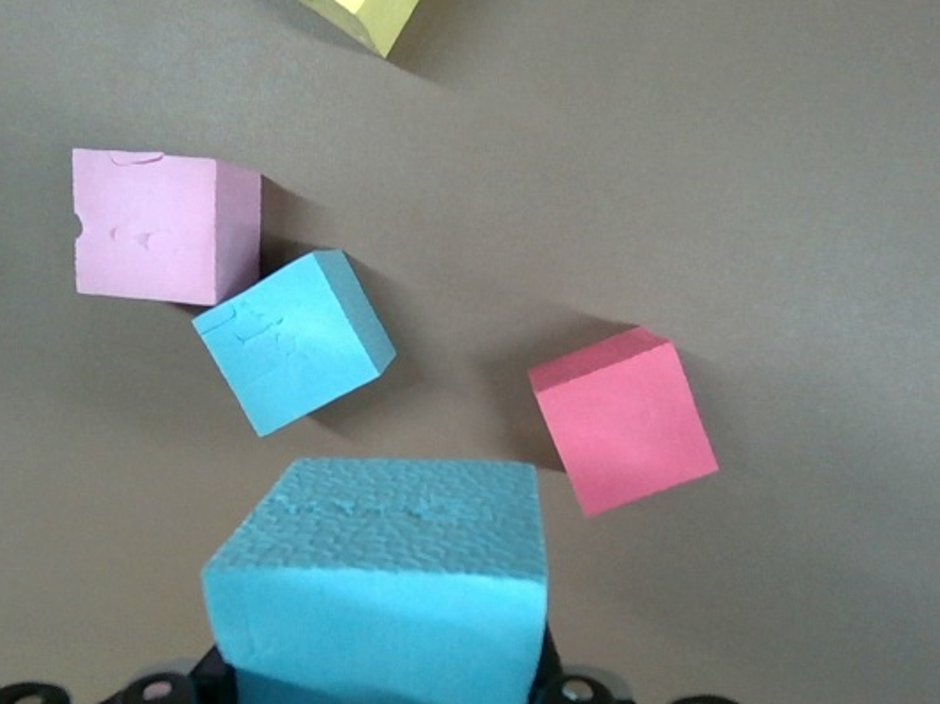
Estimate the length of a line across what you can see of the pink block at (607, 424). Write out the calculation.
Actual size ≈ 5.9 cm
Opposite edges: (555, 444), (691, 393)
Size in pixels = √((691 - 555)² + (444 - 393)²) = 145 px
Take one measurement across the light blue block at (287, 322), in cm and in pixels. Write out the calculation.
Actual size ≈ 5.7 cm
Opposite edges: (263, 280), (332, 398)
Size in pixels = √((332 - 263)² + (398 - 280)²) = 137 px
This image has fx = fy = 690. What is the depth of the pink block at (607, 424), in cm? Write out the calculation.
Depth = focal length × actual size / size in pixels = 690 × 5.9 / 145 = 28.1 cm
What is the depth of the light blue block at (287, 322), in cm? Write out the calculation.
Depth = focal length × actual size / size in pixels = 690 × 5.7 / 137 = 28.7 cm
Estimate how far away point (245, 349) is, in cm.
29.2
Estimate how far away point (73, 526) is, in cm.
38.4
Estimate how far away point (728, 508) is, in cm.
34.9
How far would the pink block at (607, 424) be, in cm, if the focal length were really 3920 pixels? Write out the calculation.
Depth = focal length × actual size / size in pixels = 3920 × 5.9 / 145 = 159.5 cm
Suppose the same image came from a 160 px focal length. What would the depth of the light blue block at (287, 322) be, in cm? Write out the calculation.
Depth = focal length × actual size / size in pixels = 160 × 5.7 / 137 = 6.7 cm
